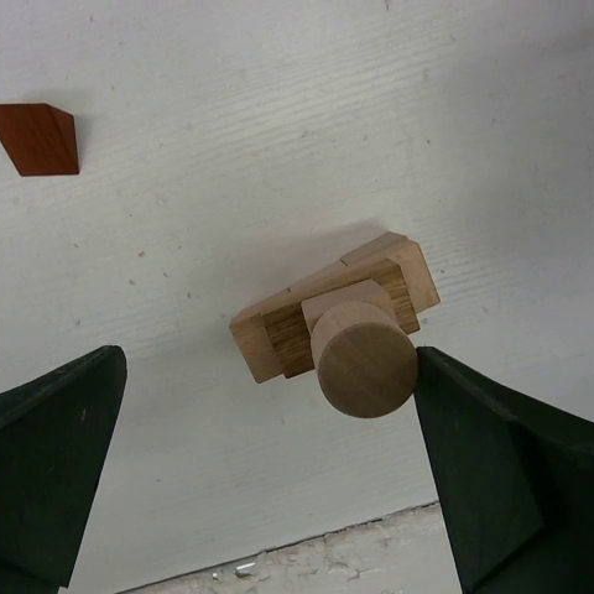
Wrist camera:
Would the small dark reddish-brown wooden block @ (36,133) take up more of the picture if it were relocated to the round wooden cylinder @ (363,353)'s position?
yes
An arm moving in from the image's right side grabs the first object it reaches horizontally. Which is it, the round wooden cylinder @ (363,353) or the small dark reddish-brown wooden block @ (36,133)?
the round wooden cylinder
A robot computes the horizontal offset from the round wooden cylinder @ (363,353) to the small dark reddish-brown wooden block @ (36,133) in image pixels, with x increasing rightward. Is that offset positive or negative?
negative
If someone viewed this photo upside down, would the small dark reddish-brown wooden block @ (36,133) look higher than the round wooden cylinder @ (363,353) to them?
no
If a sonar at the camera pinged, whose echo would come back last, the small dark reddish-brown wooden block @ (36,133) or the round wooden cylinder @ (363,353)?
the small dark reddish-brown wooden block
